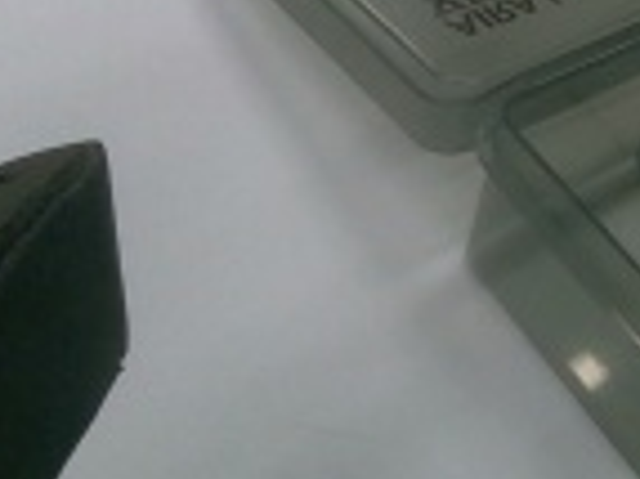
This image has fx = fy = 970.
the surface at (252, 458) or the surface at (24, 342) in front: the surface at (24, 342)
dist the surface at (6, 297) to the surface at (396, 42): 0.123 m
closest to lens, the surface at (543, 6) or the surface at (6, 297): the surface at (6, 297)
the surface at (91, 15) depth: 0.209 m
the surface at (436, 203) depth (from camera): 0.186 m
